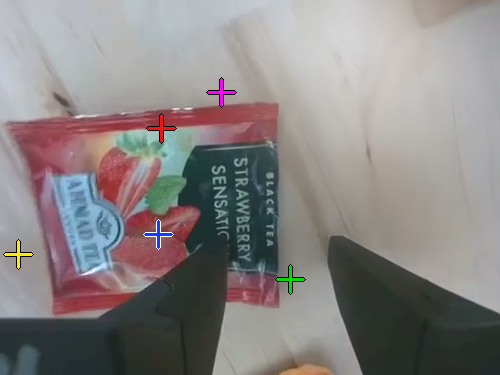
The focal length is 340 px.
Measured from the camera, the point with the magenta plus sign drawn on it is 10.3 cm away.
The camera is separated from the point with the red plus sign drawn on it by 10.1 cm.
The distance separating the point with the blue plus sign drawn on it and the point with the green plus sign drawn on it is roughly 4.7 cm.
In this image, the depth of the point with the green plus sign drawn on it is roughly 11.6 cm.
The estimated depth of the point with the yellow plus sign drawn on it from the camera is 11.8 cm.
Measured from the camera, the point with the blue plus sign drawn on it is 10.7 cm away.
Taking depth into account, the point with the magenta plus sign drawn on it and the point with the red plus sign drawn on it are 2.1 cm apart.
